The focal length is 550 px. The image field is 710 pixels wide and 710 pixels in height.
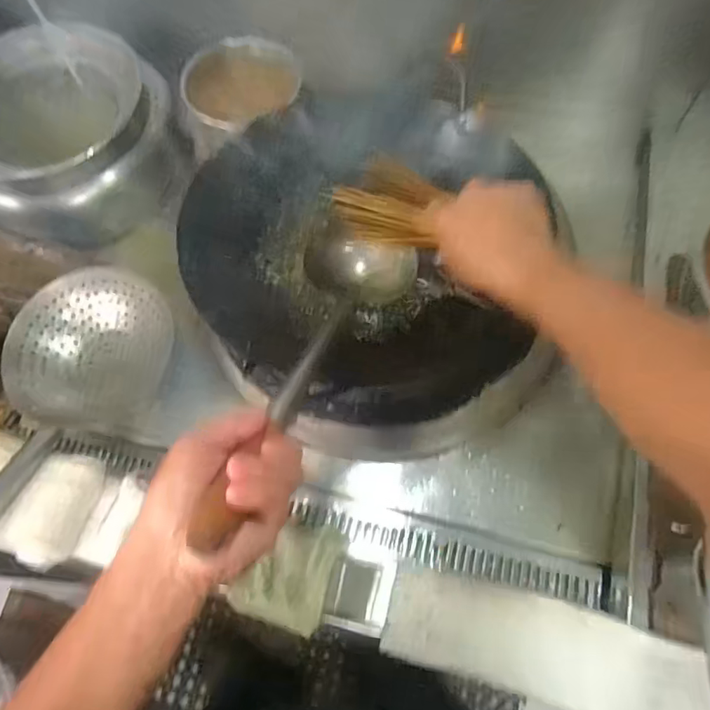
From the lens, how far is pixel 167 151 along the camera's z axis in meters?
0.922

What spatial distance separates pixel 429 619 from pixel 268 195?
1.812 ft

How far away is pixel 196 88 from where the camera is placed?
0.872m

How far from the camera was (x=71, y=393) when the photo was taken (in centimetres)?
75.6

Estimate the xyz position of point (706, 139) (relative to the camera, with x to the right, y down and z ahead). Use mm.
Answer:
(552, -338, 857)

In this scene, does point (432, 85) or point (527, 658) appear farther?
point (432, 85)

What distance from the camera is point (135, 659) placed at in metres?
0.309

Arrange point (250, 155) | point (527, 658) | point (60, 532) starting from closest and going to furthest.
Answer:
1. point (527, 658)
2. point (60, 532)
3. point (250, 155)

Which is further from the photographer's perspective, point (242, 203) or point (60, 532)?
point (242, 203)

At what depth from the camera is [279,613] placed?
599 millimetres

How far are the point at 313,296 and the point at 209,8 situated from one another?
0.642m

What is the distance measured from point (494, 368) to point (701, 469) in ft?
1.196

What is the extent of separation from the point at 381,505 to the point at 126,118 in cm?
68.8

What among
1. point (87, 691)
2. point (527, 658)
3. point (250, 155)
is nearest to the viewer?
point (87, 691)

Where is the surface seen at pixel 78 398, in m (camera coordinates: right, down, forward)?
(-0.382, 0.060, 0.754)

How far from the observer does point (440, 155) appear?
0.754 metres

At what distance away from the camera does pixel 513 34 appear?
104.9 cm

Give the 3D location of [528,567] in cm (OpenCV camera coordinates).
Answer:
(21.5, 26.3, 67.5)

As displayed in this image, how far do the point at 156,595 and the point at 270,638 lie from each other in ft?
1.367

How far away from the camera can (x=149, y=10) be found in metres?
0.951

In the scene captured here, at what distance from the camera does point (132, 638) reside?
312 mm

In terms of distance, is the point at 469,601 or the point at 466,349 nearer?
the point at 469,601

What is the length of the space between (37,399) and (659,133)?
1.016 meters
